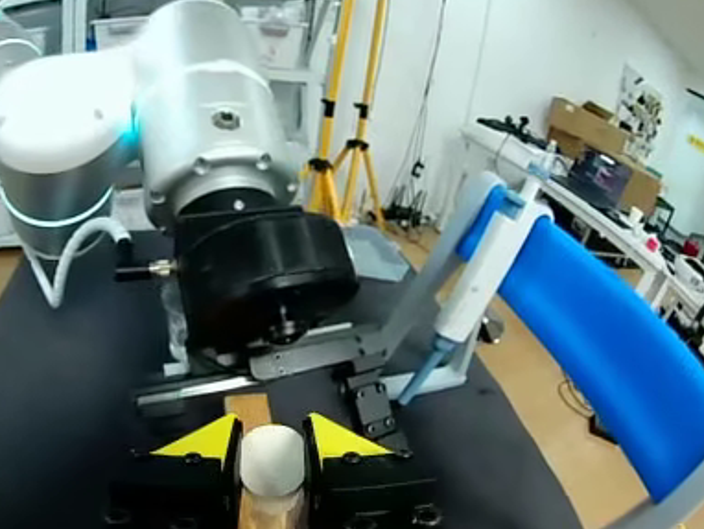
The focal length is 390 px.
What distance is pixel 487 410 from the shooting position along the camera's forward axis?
449 millimetres

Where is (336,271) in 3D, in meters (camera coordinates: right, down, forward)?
(-0.006, 0.003, 0.142)

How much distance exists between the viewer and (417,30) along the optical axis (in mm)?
2157

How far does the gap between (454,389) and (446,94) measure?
247.2 cm

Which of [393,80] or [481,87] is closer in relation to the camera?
[393,80]

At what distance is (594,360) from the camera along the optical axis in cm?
20.7

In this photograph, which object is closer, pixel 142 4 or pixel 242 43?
pixel 242 43

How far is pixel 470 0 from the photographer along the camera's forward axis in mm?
2142

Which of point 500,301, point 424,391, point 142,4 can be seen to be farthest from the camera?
point 500,301

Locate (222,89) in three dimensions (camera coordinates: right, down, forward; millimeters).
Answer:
(-73, -105, 205)

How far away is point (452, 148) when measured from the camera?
272.0 centimetres

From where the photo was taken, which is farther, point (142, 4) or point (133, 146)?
point (142, 4)

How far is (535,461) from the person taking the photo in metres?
0.388

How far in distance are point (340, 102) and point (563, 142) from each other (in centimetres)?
193.4

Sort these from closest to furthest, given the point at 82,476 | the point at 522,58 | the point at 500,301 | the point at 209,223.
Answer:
the point at 209,223 → the point at 82,476 → the point at 500,301 → the point at 522,58

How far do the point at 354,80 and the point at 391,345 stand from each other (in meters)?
2.131

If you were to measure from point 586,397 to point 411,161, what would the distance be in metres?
2.574

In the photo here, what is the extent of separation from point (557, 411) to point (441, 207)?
1777 mm

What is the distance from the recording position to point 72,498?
9.22 inches

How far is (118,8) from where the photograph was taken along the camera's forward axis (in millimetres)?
1412

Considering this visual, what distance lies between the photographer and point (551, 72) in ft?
8.692

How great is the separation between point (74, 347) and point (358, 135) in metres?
1.797

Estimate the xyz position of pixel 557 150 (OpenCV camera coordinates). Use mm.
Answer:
(1284, -686, 2072)
